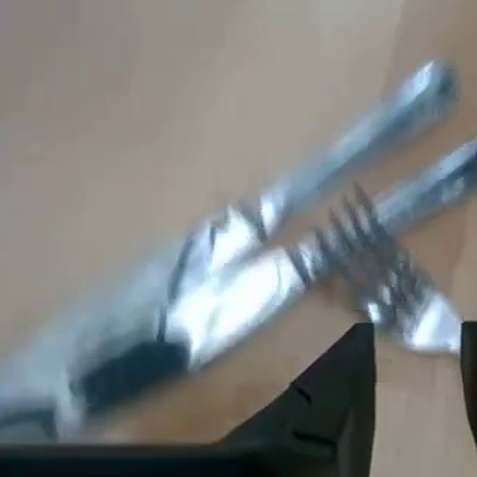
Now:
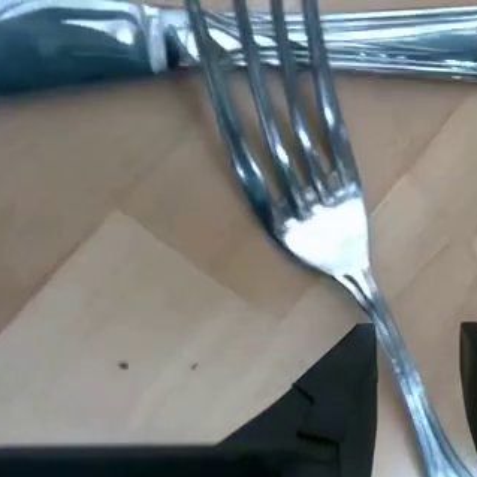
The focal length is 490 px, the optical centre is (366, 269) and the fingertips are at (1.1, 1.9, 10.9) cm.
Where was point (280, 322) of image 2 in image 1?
[431, 398]
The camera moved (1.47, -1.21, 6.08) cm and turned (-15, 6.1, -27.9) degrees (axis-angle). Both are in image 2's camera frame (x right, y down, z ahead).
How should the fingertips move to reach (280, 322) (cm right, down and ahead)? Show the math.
Match in image 1: (431, 398)
Lens distortion: small
With the camera's turn undone = (431, 398) rotated by (15, -6.1, 27.9) degrees = (344, 274)
Parallax in x = 344 - 280 = 64 px
Pixels from centre = 344 - 366 = -22 px
Depth = (focal length * move right - pixels from centre * move ahead) / parallax = (490 * 1.47 - (-22) * 6.08) / 64 = (720.3 - (-133.76)) / 64 = 854.06 / 64 = 13.3 cm
Right of the camera = (x - centre x) * depth / focal length = (280 - 366) * 13.3 / 490 = -2.3 cm
Down from the camera = (y - centre y) * depth / focal length = (322 - 269) * 13.3 / 490 = 1.4 cm
Offset = (right, down, depth) - fingertips = (-2.3, 1.4, 13.3) - (1.1, 1.9, 10.9) = (-3.4, -0.5, 2.4) cm
Between the fingers? no
